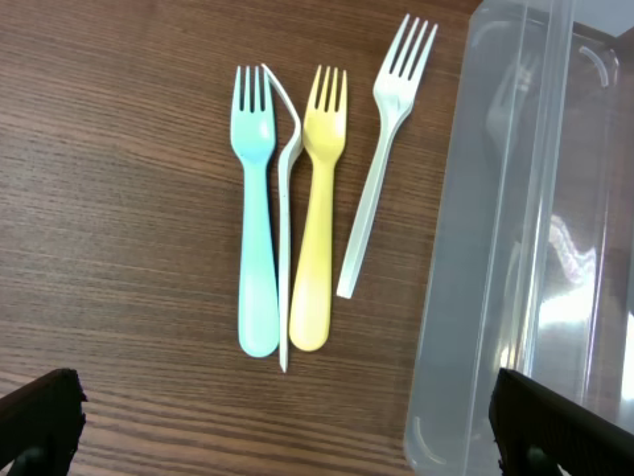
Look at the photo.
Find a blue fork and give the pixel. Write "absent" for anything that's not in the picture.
x=254, y=226
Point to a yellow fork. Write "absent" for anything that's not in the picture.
x=317, y=210
